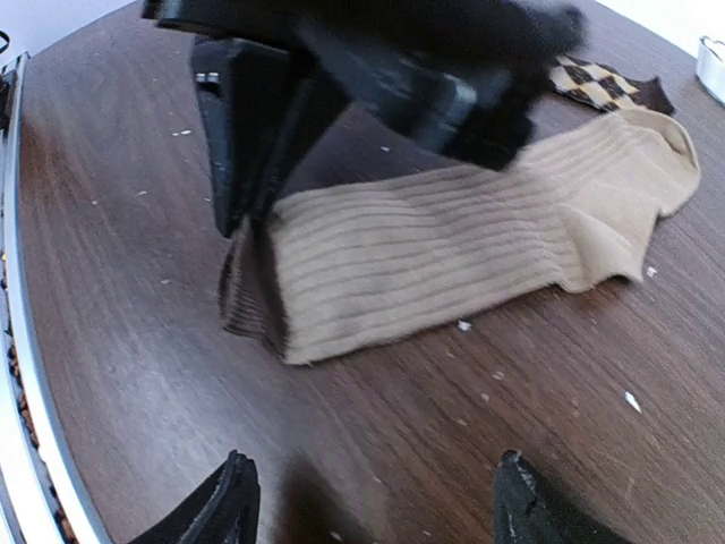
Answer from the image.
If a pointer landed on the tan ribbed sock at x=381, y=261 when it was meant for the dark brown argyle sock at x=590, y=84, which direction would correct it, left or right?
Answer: Right
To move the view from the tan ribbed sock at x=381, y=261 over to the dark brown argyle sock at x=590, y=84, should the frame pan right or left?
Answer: Right
